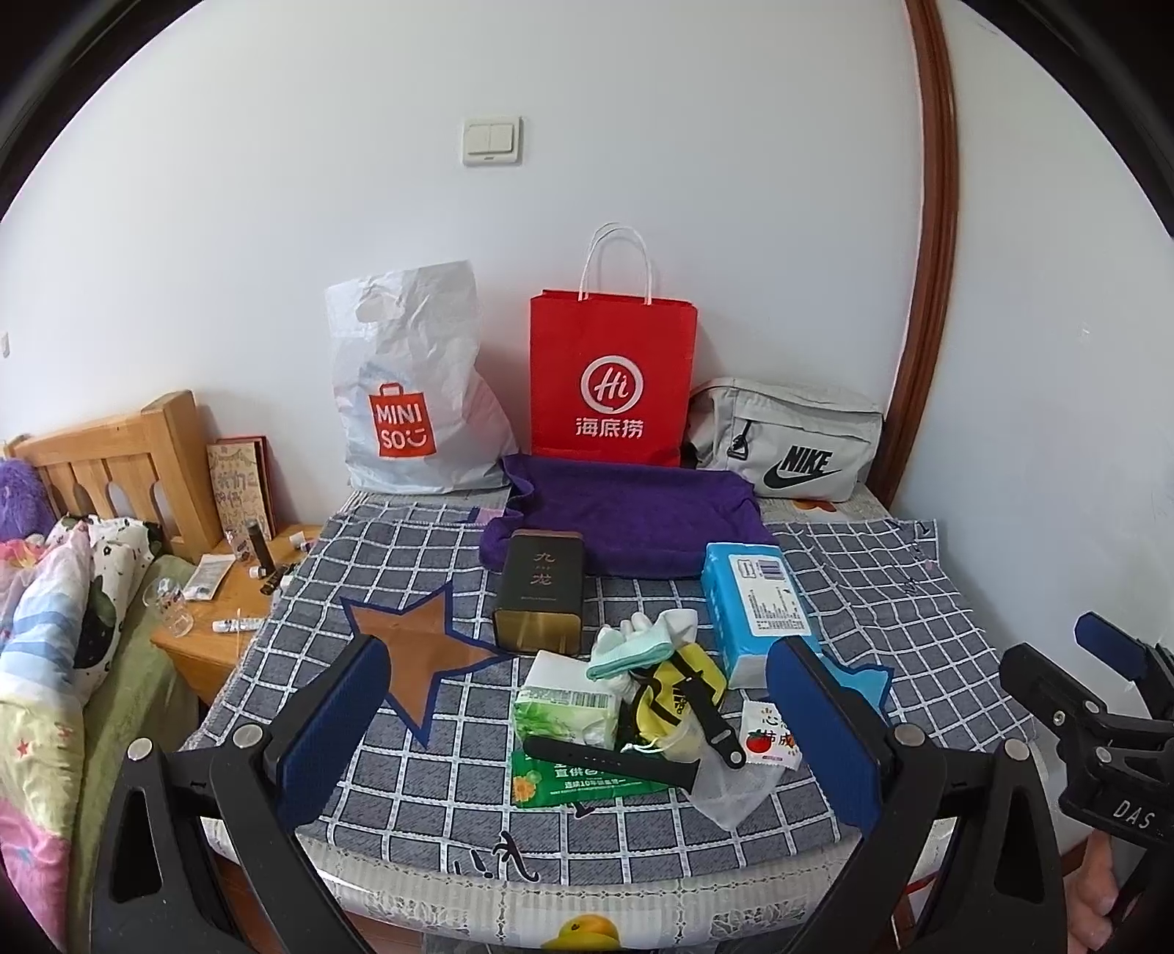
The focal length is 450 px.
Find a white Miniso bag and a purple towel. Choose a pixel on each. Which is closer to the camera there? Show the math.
White Miniso bag: pixel (425, 425), depth ≈ 54.1 cm
Purple towel: pixel (646, 521), depth ≈ 60.0 cm
Comparison: 54.1 < 60.0
Closer to the camera: white Miniso bag
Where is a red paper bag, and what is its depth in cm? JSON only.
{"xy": [609, 359], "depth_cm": 58.8}
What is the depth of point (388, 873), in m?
0.222
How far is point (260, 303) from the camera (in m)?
0.600
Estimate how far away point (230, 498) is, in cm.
74.2
